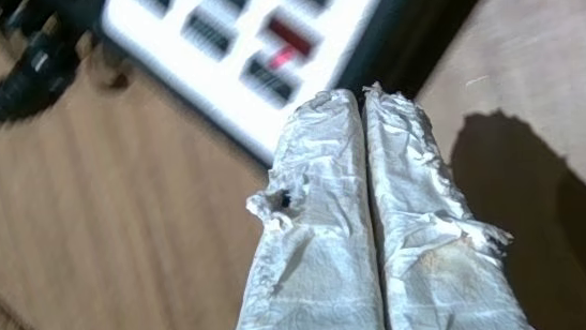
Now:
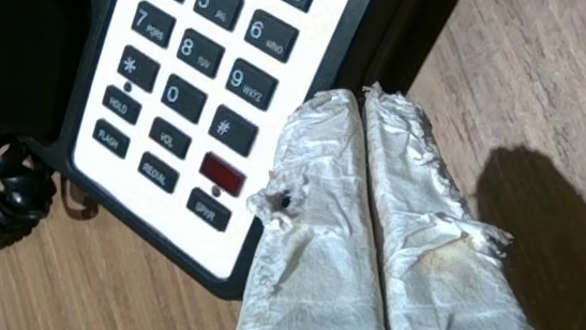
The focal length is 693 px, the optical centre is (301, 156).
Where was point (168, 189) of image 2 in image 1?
[217, 56]
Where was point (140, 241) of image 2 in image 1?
[179, 119]
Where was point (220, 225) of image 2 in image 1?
[279, 99]
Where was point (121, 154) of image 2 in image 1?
[162, 13]
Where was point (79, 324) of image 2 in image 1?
[108, 208]
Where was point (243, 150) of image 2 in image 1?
[318, 7]
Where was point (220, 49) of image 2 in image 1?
out of view
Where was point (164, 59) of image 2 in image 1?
out of view
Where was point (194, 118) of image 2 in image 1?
out of view
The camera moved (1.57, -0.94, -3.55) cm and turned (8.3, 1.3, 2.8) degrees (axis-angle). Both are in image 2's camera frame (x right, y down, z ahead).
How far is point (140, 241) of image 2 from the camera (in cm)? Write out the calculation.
Same point in image 1: (179, 119)
Lens distortion: small
With the camera's turn undone = (179, 119) rotated by (-8.3, -1.3, -2.8) degrees = (163, 226)
Shift in x = 163 - 140 = 23 px
Pixels from centre = 163 - 301 = -138 px
Depth = (focal length × move right - pixels from centre × move ahead) / shift = (693 × 1.57 - (-138) × (-3.55)) / 23 = (1088.01 - 489.9) / 23 = 598.11 / 23 = 26.0 cm
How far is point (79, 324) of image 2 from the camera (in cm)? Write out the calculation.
Same point in image 1: (108, 208)
Lens distortion: small
With the camera's turn undone = (108, 208) rotated by (-8.3, -1.3, -2.8) degrees = (92, 322)
Shift in x = 92 - 79 = 13 px
Pixels from centre = 92 - 301 = -209 px
Depth = (focal length × move right - pixels from centre × move ahead) / shift = (693 × 1.57 - (-209) × (-3.55)) / 13 = (1088.01 - 741.95) / 13 = 346.06 / 13 = 26.6 cm
